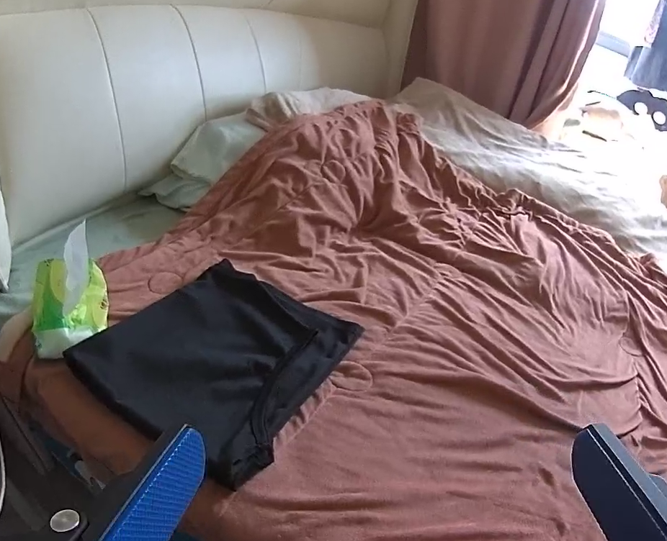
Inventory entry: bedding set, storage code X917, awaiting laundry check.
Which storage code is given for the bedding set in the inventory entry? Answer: The storage code for the bedding set is X917.
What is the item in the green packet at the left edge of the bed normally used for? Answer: Wiping hands or faces
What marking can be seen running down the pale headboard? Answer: It has vertical seam lines dividing it into panels.
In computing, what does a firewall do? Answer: Filters network traffic
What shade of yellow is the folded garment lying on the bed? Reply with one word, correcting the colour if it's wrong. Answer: Black
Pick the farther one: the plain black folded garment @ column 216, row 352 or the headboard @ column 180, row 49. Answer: The headboard lies farther out.
